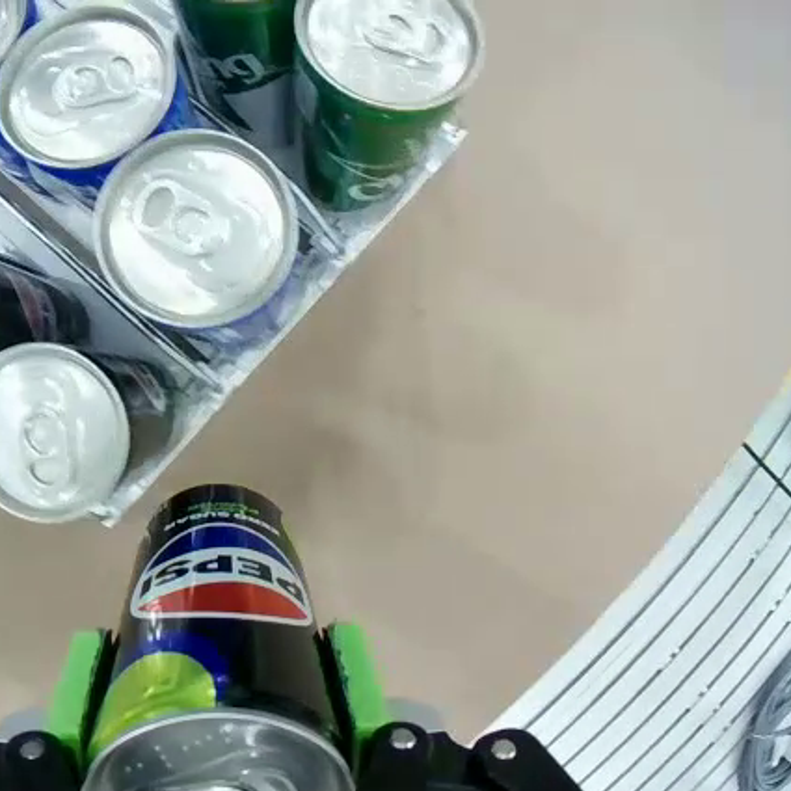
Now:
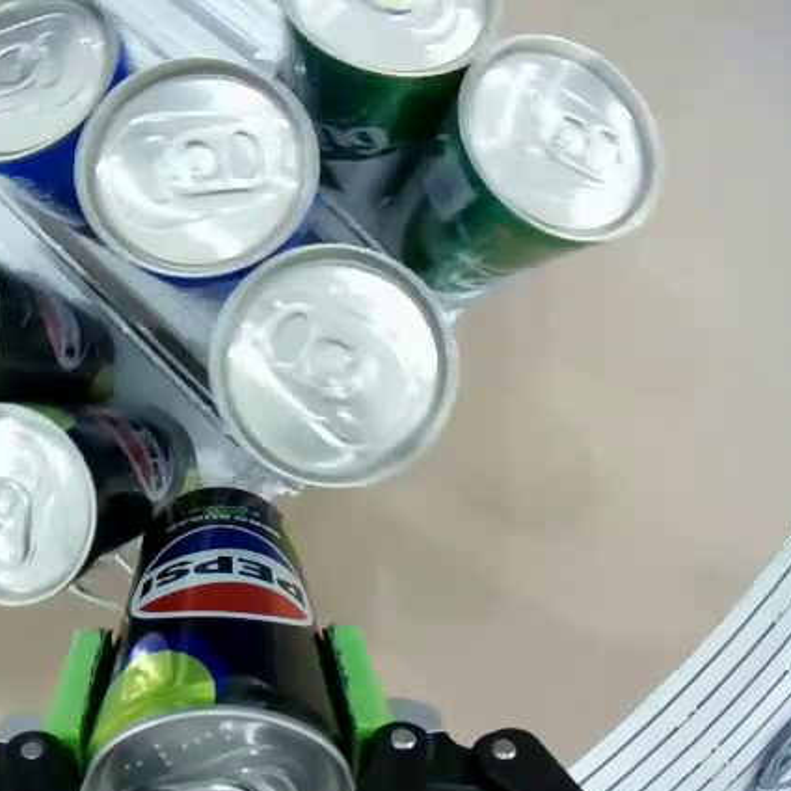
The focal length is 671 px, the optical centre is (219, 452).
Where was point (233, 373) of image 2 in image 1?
[113, 243]
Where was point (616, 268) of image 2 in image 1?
[528, 190]
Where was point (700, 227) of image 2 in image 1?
[613, 150]
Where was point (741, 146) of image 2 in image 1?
[653, 74]
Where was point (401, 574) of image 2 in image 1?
[337, 484]
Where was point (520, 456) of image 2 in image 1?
[445, 368]
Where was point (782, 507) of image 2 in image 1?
[729, 417]
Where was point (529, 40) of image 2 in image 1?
out of view
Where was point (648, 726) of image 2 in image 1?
[629, 668]
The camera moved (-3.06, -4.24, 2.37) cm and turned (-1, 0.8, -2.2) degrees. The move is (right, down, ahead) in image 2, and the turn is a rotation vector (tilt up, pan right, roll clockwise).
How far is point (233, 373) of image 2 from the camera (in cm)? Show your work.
Match in image 1: (113, 243)
Lens distortion: too large to triangulate
Depth ≈ 14.2 cm
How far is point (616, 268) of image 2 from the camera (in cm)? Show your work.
Match in image 1: (528, 190)
Lens distortion: too large to triangulate
Depth ≈ 26.3 cm
